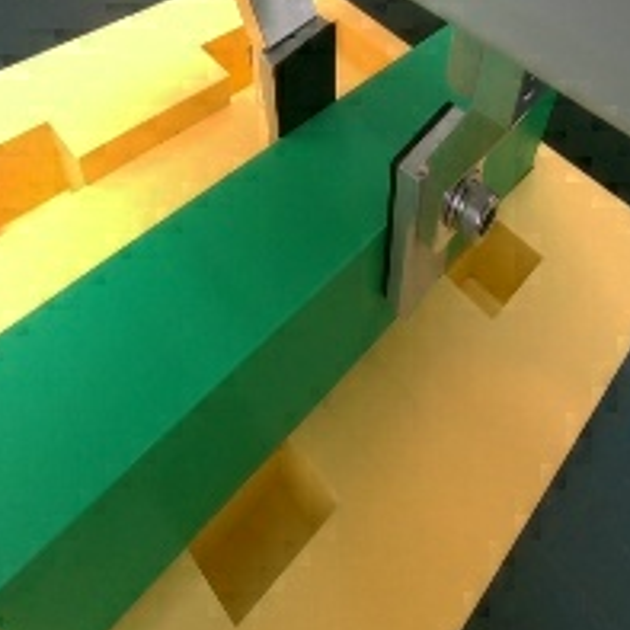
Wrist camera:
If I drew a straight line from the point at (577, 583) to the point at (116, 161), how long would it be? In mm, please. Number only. 207
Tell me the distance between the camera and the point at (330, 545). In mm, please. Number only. 119
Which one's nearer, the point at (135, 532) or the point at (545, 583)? point at (135, 532)
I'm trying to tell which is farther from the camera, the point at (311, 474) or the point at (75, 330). point at (311, 474)
